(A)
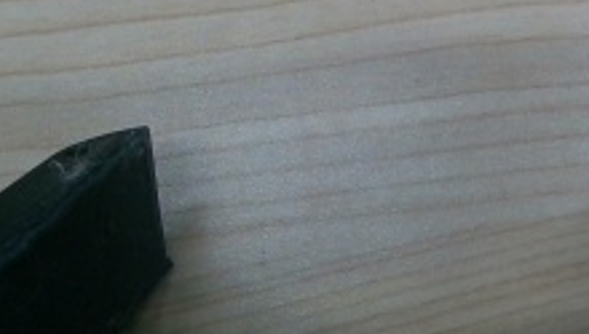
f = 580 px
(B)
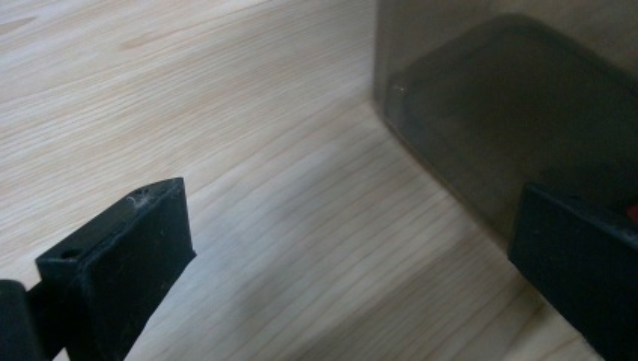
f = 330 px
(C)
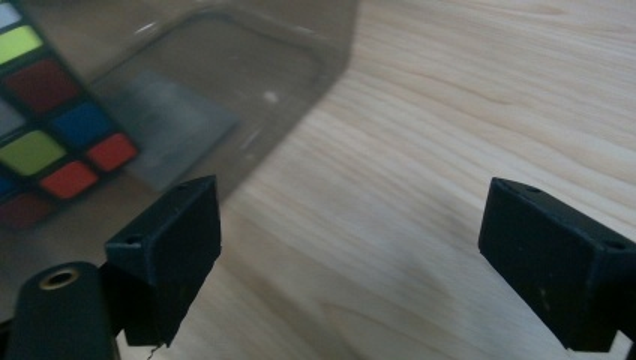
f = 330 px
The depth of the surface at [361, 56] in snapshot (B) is eighteen centimetres.
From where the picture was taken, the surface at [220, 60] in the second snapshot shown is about eighteen centimetres away.
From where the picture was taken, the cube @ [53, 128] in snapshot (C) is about eleven centimetres away.
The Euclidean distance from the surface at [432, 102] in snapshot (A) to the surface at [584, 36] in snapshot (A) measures three centimetres.
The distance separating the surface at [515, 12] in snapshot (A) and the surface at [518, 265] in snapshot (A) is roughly five centimetres.
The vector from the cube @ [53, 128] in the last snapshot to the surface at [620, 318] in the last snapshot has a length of sixteen centimetres.
